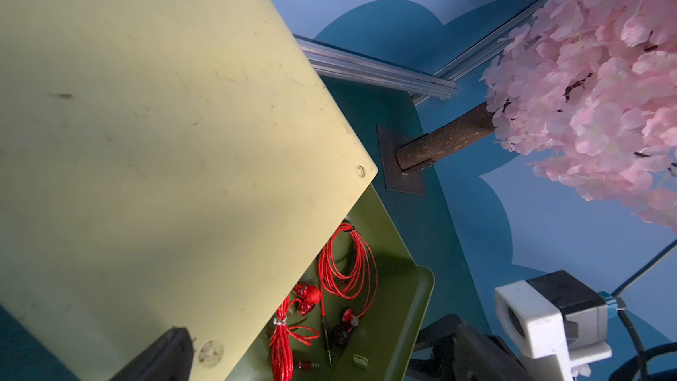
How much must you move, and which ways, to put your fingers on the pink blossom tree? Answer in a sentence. Getting the fingertips onto the pink blossom tree requires moving 0.30 metres to the right, 0.04 metres up and 0.24 metres forward.
